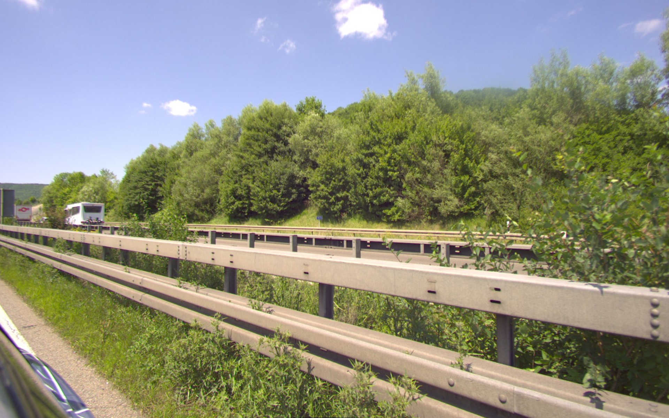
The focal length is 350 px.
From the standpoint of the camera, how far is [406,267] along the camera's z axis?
10.3m

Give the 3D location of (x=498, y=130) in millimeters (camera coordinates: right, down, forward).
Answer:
(10528, -4708, 21685)

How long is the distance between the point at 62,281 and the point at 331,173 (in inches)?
1000

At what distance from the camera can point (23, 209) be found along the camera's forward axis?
6951 centimetres

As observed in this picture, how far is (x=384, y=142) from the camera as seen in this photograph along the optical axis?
89.2 ft

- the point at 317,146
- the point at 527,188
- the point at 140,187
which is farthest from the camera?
the point at 140,187

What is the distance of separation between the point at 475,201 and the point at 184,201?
35.2 meters

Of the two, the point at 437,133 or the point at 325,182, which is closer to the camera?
the point at 437,133

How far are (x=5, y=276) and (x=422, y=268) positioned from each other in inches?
412

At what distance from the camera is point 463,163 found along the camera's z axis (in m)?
23.3

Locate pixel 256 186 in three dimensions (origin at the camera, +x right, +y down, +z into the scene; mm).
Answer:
(-7715, -2191, 36941)

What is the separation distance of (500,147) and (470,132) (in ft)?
8.32

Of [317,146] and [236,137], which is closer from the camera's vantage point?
[317,146]

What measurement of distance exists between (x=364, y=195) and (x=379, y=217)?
2321 millimetres

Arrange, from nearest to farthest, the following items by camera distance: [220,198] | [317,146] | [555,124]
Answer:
[555,124]
[317,146]
[220,198]

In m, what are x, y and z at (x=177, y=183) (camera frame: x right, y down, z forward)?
(-20.28, -3.14, 46.58)

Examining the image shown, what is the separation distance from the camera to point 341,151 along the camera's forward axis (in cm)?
3249

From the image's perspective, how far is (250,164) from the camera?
123 ft

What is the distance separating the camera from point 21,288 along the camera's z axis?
6.51 meters

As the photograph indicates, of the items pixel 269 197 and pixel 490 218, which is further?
pixel 269 197

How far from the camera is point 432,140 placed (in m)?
24.3

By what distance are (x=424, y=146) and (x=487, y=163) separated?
4.69 meters

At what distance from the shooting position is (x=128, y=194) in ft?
195
